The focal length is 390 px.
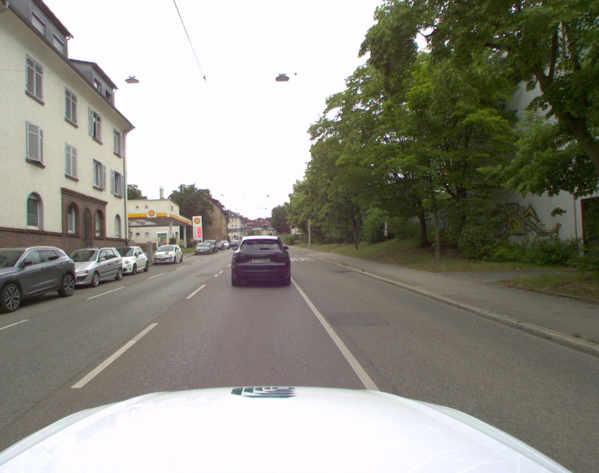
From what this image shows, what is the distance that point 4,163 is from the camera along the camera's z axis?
14.9 meters

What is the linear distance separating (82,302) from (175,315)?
13.4ft

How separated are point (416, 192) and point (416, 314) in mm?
12525

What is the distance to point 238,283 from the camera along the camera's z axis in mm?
12549

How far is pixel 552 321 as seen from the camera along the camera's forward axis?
22.2 ft

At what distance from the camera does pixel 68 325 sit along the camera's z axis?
7017 millimetres

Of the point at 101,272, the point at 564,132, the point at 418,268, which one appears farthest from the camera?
the point at 418,268

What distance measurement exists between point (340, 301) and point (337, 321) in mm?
2237

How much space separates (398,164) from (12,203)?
57.4ft

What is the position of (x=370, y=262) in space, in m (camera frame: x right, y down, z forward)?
(3.64, 1.38, 21.17)

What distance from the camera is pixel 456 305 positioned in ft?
29.1

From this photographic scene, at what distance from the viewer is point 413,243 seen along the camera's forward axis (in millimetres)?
25610

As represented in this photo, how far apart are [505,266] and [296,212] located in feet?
147

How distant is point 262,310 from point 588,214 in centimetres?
888

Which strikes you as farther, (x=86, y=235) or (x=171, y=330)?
(x=86, y=235)

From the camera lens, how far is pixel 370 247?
101ft

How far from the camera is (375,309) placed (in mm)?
8618

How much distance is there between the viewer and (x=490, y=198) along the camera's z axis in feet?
64.2

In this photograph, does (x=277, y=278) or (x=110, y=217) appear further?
(x=110, y=217)

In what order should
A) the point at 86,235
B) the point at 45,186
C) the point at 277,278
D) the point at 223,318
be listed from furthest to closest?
the point at 86,235, the point at 45,186, the point at 277,278, the point at 223,318

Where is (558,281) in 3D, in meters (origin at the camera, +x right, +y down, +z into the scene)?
(6.16, 1.08, 10.15)

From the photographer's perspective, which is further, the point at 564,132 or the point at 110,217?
the point at 110,217

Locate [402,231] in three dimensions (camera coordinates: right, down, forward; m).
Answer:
(7.47, -0.38, 30.07)
